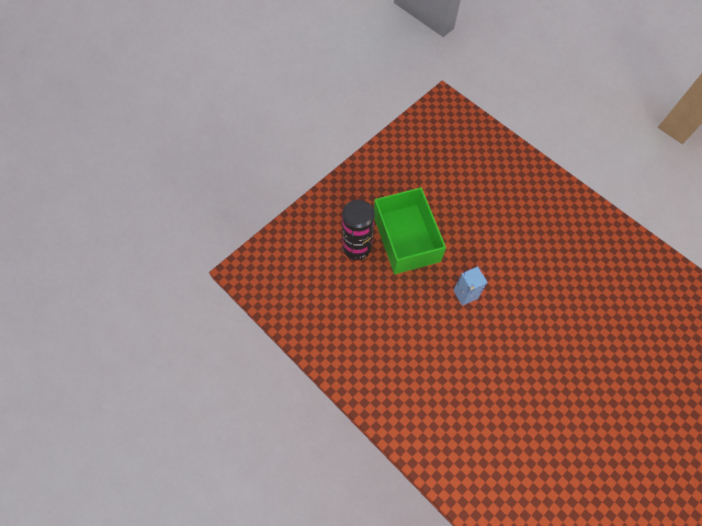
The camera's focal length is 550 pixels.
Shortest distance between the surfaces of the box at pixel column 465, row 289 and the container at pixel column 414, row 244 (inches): 2.3 inches
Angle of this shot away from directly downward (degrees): 24 degrees
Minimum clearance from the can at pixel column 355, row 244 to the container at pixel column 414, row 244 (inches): 0.9 inches
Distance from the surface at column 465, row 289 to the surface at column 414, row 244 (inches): 5.6 inches
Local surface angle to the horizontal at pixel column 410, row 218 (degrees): 0 degrees
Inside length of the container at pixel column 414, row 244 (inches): 4.8 inches
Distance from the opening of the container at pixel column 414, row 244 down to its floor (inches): 2.2 inches
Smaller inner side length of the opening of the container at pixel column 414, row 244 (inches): 3.3 inches
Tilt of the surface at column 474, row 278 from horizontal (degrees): 0 degrees
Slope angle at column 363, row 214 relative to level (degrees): 0 degrees
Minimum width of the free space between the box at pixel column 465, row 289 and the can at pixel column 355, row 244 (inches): 6.5 inches
